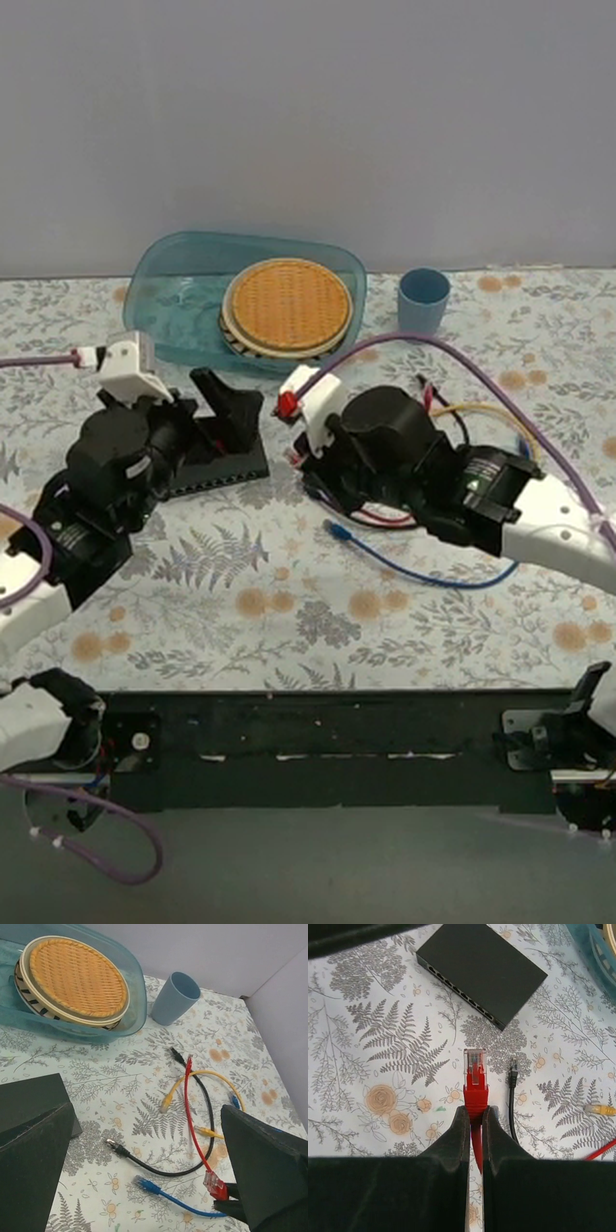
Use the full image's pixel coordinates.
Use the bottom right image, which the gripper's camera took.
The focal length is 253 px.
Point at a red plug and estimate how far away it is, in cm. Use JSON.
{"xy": [475, 1075], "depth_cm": 13.1}
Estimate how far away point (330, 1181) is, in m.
0.032
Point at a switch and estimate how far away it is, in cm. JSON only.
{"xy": [483, 972], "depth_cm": 34.4}
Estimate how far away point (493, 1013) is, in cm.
33.8
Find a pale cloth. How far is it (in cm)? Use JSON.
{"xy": [358, 1091], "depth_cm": 33.2}
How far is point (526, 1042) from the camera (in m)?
0.364
